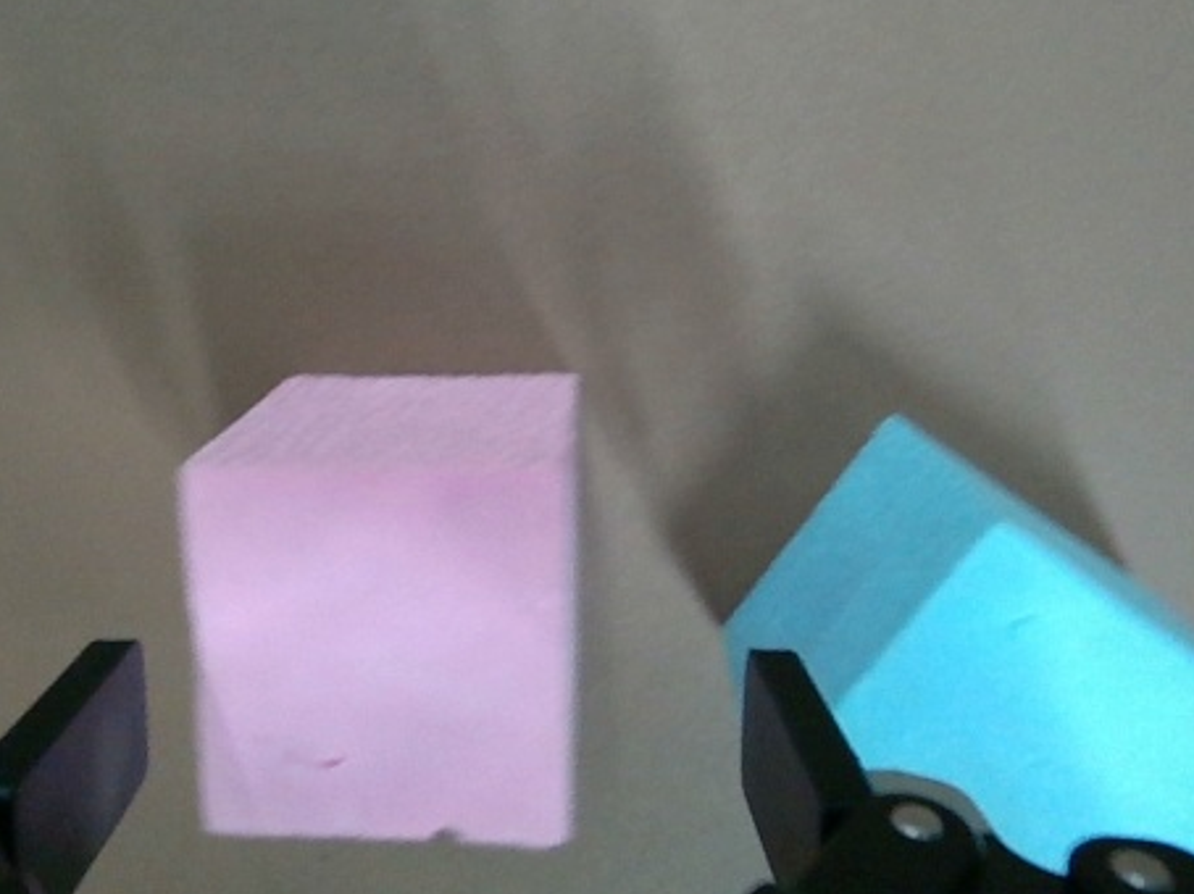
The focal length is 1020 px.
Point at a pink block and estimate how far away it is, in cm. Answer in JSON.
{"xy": [385, 600], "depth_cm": 15.7}
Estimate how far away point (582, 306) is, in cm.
20.6
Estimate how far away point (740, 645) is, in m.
0.205
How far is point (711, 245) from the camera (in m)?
0.202
